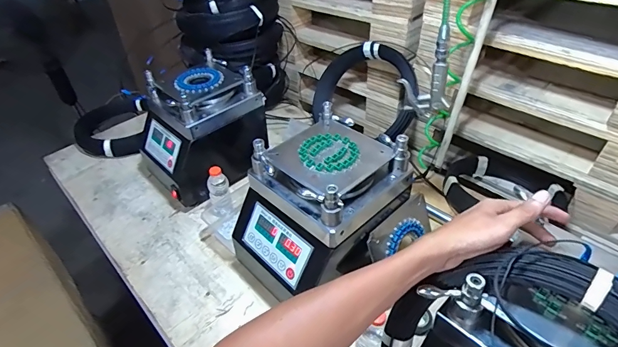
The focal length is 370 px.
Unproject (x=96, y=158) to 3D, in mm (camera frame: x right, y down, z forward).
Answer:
(-656, -47, 1106)

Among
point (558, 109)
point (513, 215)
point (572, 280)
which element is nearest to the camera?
point (572, 280)

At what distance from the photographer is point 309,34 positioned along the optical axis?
1.35 meters

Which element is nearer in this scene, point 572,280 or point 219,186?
point 572,280

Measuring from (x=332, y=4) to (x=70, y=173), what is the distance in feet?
3.16

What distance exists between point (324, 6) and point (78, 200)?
95.0cm

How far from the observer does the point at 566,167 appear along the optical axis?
890mm

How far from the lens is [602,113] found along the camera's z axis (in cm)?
82.8

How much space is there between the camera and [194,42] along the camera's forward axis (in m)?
1.17

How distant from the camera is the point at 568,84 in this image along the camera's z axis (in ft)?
3.07

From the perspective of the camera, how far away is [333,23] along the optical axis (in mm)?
1337

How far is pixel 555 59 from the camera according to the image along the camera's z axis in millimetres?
811

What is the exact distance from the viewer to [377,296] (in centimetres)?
37.9

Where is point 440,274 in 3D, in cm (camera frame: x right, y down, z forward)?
(15.5, 11.9, 44.7)

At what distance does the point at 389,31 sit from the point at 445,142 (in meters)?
0.36

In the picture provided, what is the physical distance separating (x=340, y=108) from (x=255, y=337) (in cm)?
110.2

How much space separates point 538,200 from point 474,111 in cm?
71.2

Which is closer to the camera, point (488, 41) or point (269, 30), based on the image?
point (488, 41)

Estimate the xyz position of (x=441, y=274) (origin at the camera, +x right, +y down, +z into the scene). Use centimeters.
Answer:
(15.6, 11.9, 44.7)

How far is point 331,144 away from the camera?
672mm

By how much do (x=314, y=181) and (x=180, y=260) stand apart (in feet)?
1.36

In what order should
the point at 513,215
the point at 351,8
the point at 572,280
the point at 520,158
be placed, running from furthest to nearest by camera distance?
the point at 351,8 → the point at 520,158 → the point at 513,215 → the point at 572,280
